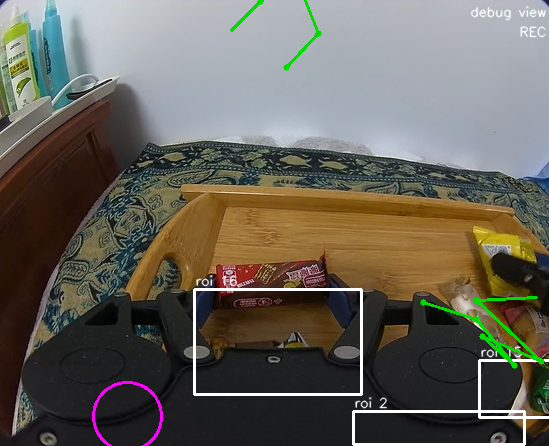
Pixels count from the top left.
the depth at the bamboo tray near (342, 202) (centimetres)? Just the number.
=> 22.0
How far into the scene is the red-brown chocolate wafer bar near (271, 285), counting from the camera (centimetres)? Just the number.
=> 13.2
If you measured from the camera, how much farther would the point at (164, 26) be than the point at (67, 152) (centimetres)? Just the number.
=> 4.9
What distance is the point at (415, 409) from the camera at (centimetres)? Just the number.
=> 3.5
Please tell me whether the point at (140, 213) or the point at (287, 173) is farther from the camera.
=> point at (287, 173)
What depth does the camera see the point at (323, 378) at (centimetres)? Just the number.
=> 5.1
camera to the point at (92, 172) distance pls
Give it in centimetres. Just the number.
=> 29.0
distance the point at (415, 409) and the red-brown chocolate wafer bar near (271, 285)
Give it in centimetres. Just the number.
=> 10.1
